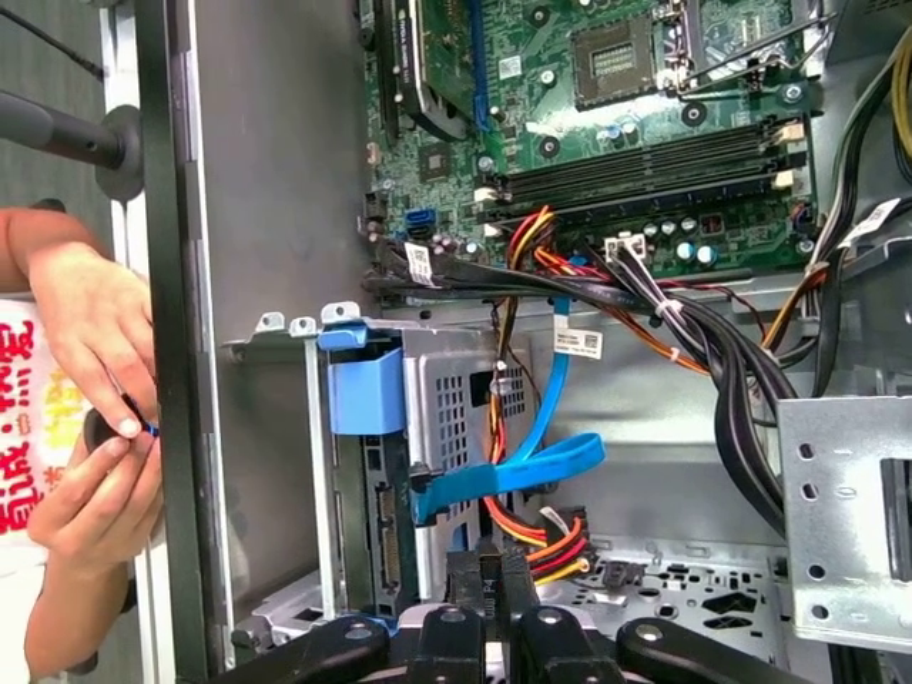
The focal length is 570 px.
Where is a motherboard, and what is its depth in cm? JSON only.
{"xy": [650, 120], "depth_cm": 29.0}
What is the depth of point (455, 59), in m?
0.299
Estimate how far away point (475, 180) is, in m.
0.327
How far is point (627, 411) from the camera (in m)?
0.313
